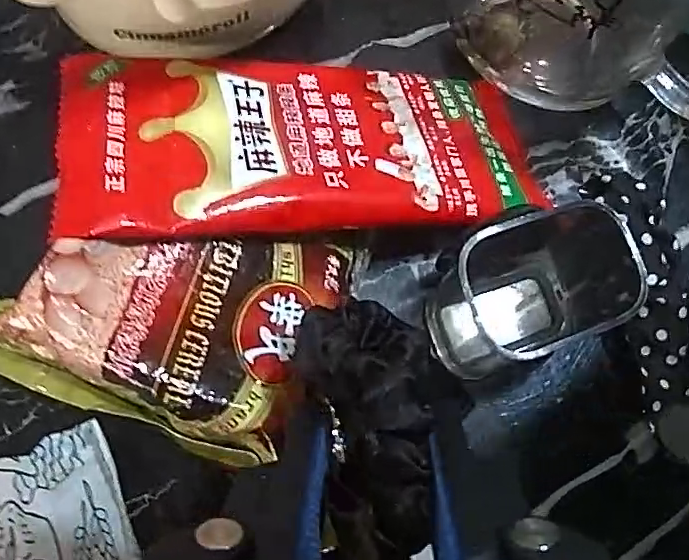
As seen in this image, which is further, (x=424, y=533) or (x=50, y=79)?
(x=50, y=79)

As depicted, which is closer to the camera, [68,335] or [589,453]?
[68,335]

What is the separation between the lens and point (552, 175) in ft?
0.640

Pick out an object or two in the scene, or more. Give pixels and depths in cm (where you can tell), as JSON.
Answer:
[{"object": "red snack pack", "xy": [282, 158], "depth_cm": 15.7}, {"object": "clear little case", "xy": [537, 291]}, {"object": "brown snack pack", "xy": [158, 348], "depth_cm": 14.0}, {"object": "black scrunchie", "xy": [383, 372], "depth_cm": 12.6}]

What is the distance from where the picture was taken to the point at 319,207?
6.04 inches

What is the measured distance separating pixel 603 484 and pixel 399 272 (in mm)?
90

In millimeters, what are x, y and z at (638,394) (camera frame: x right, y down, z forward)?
(91, 37, 175)

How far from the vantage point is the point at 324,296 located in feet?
0.510

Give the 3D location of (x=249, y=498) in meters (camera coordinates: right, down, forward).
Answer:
(-0.015, 0.035, 0.093)

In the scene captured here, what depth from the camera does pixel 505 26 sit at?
0.554 feet

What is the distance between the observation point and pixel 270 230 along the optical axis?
0.505 feet

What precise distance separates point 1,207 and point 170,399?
9.7cm

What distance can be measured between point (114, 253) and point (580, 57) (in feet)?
0.464

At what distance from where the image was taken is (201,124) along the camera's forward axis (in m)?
0.158

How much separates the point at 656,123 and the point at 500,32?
0.079 metres

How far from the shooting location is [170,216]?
0.481 ft

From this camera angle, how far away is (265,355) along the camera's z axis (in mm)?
145

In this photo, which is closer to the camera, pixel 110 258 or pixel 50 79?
pixel 110 258
